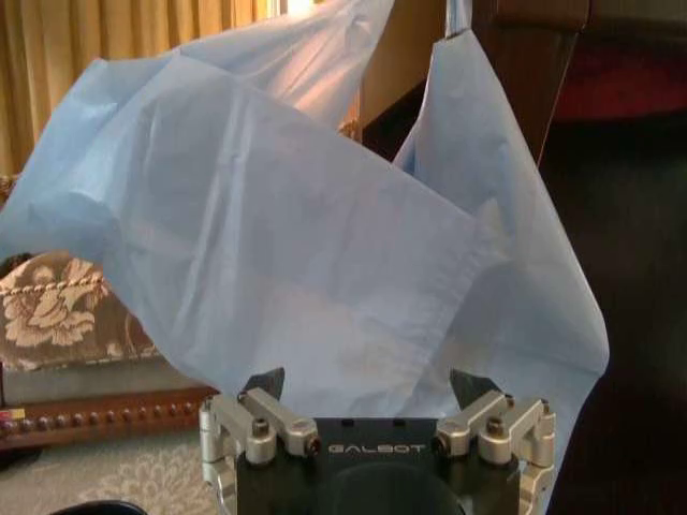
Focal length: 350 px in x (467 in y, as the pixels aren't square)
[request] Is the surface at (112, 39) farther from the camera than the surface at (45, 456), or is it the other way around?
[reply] The surface at (112, 39).
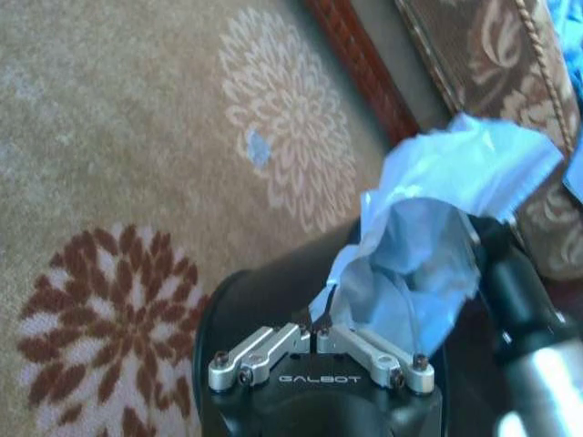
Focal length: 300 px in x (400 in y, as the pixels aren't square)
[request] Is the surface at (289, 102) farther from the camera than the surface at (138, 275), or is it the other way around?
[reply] The surface at (289, 102).
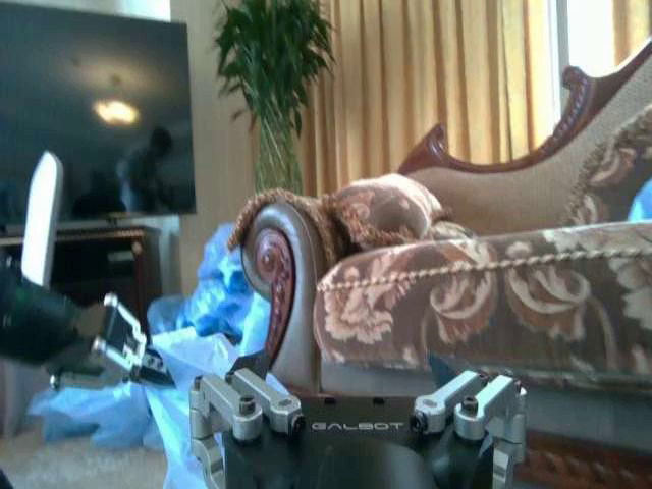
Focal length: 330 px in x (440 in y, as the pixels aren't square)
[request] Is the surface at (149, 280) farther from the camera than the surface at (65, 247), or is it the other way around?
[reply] The surface at (149, 280).
